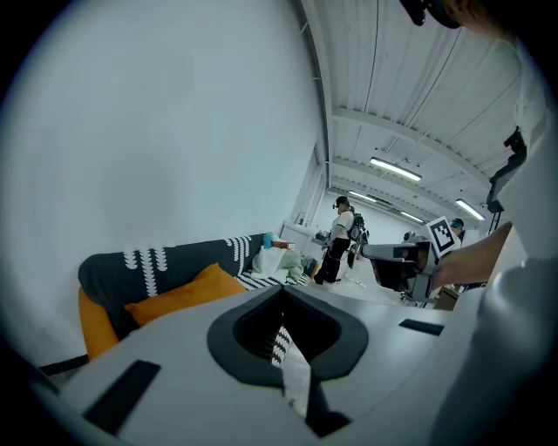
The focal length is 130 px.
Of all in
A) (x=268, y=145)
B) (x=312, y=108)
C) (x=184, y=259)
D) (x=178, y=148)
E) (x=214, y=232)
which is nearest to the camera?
(x=178, y=148)

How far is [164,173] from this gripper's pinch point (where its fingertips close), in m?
0.591

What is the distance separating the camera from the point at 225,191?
74.4cm

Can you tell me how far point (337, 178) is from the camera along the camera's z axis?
13.863ft

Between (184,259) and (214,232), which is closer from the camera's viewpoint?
(184,259)

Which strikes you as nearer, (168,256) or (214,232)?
(168,256)

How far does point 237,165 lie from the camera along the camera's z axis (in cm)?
75.1

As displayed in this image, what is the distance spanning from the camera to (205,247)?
68.0 cm

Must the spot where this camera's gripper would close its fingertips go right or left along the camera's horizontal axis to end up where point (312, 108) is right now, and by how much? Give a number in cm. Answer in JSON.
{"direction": "right", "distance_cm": 42.3}

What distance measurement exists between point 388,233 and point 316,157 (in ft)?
11.885

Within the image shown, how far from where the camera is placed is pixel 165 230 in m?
0.475

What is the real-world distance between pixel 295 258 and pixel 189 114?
1205 millimetres

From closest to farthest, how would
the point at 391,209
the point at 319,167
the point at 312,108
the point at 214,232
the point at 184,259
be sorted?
the point at 184,259, the point at 214,232, the point at 312,108, the point at 319,167, the point at 391,209

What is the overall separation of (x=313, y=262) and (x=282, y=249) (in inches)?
16.10

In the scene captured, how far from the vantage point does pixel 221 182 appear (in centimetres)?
69.5

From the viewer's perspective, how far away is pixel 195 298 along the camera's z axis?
1.459 ft

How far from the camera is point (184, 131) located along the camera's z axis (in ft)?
1.300

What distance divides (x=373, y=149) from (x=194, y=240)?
10.507 ft

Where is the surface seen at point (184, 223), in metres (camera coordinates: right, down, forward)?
(-0.463, 0.007, 0.561)

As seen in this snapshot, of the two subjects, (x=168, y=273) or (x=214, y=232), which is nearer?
(x=168, y=273)

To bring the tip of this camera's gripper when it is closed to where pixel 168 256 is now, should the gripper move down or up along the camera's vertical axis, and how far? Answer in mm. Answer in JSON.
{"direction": "down", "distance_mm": 101}

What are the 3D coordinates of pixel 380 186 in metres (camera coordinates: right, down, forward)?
(3.142, -1.096, 3.438)

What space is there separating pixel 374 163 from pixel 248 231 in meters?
2.625

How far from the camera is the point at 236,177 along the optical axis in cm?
78.5

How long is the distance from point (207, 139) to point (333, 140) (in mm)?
2844

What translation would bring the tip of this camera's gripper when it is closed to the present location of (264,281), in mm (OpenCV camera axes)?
(-124, 415, 862)

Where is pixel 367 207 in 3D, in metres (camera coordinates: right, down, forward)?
(3.136, -0.508, 4.175)
